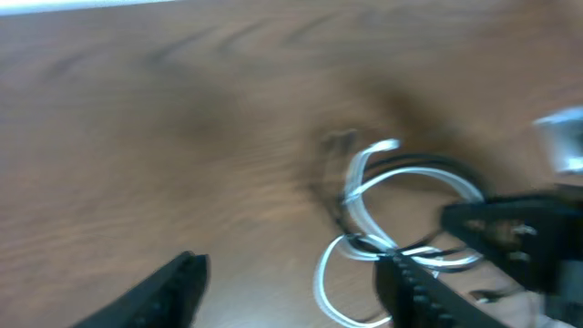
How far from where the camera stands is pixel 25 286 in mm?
281

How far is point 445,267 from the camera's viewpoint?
1.288 feet

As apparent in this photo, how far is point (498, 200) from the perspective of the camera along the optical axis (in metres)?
0.24

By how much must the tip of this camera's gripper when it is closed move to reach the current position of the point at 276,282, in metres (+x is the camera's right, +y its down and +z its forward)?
(-0.019, 0.101, 0.241)

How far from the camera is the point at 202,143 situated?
36.5 cm

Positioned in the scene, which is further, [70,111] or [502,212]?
[70,111]

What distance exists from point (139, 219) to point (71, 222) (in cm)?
6.6

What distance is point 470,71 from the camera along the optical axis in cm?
52.1

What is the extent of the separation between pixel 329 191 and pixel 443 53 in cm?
34.4

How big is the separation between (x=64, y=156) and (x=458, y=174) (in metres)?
0.52

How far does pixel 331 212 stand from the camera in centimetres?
37.8

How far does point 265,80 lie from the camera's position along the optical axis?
1.361ft

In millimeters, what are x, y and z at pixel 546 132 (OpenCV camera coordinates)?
(447, -56, 518)

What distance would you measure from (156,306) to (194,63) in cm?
38.3

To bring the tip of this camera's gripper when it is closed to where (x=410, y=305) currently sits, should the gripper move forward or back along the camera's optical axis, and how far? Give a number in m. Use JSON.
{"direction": "back", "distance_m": 0.018}

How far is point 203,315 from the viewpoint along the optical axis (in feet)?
1.01

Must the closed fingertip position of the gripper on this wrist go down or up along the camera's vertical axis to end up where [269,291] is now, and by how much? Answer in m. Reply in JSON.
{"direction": "down", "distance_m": 0.109}

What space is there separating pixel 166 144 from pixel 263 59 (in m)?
0.18

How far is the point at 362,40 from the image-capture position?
0.48 meters

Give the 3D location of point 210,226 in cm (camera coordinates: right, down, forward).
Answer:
(-9.5, 7.1, 33.8)

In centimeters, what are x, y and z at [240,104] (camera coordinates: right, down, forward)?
(-7.1, -8.0, 39.4)

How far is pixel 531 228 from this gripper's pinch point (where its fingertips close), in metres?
0.20

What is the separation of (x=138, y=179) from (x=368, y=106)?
0.33 metres

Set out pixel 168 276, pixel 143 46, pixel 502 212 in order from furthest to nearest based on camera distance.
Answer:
pixel 143 46
pixel 502 212
pixel 168 276

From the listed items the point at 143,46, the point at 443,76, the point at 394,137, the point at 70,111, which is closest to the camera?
the point at 70,111

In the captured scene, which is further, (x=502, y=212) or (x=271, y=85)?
(x=271, y=85)

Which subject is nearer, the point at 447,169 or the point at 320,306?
the point at 320,306
